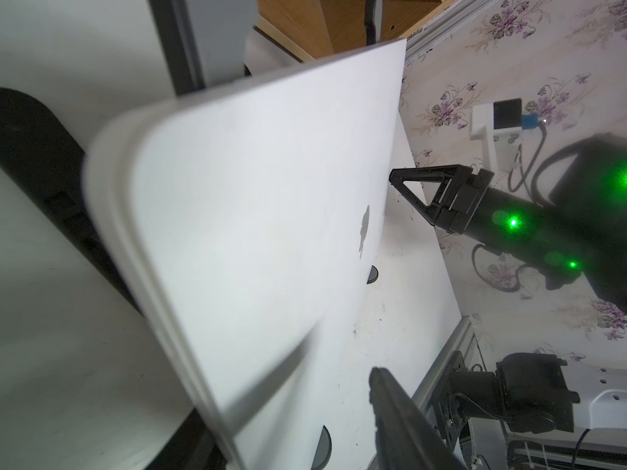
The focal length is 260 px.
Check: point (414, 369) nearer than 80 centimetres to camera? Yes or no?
yes
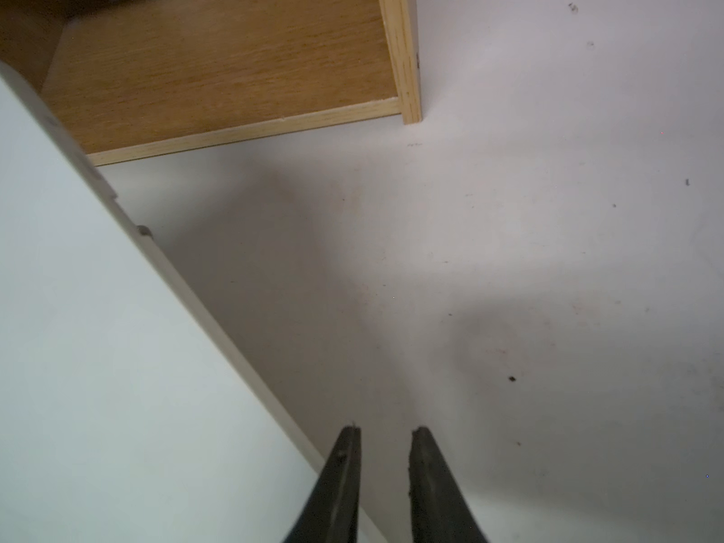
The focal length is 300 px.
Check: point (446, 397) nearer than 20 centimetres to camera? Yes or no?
yes
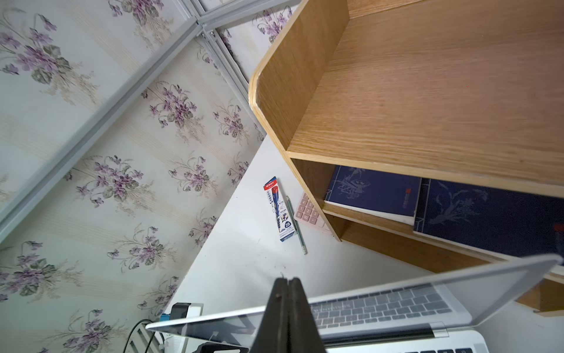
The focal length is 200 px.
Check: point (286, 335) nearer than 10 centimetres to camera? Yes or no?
yes
